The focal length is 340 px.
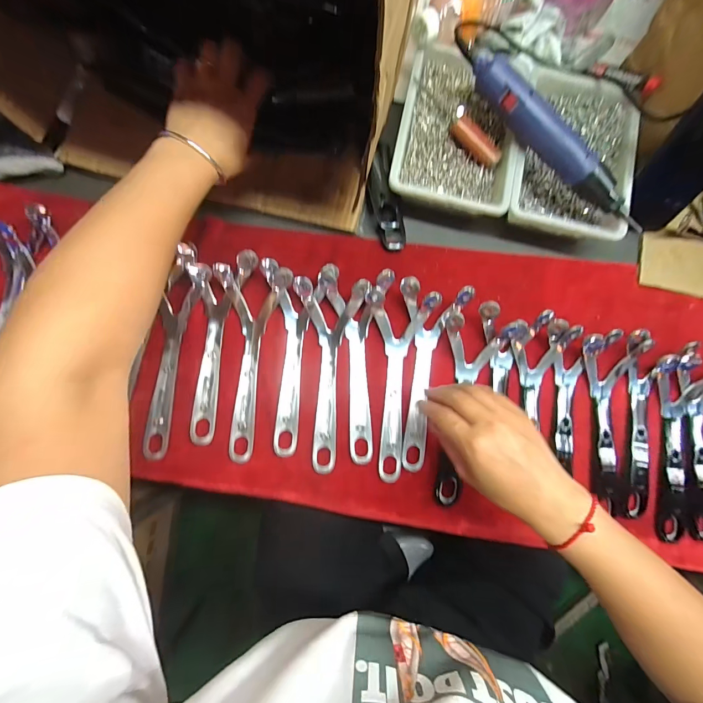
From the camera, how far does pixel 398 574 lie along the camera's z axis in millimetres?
498

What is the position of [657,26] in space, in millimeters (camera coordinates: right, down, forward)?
(371, -394, 417)

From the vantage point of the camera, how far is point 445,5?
1.308 feet

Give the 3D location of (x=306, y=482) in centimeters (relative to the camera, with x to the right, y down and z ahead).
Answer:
(-5.3, 15.4, 40.2)

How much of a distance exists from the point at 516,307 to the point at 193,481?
44.6cm

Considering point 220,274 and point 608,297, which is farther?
point 608,297

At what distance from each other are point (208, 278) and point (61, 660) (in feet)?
1.118

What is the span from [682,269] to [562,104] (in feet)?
0.885

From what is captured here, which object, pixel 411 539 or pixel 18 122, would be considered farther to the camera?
pixel 411 539

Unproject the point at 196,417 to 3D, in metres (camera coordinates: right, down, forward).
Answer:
(-0.179, 0.076, 0.397)

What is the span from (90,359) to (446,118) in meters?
0.458

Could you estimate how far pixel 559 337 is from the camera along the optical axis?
41.5 cm

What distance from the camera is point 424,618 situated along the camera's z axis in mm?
485

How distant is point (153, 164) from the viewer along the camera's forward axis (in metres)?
0.269

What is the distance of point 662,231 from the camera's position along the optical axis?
0.463m

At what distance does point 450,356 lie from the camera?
1.386 ft

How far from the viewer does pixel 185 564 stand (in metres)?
0.877

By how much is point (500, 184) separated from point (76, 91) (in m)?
0.523

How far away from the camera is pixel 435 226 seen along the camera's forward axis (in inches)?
19.13

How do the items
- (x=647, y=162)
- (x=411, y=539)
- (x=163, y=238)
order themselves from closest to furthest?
(x=163, y=238), (x=647, y=162), (x=411, y=539)

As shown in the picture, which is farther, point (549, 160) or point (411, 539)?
point (411, 539)

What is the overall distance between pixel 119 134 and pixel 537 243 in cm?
56.2

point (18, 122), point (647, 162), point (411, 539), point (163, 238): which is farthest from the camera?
point (411, 539)
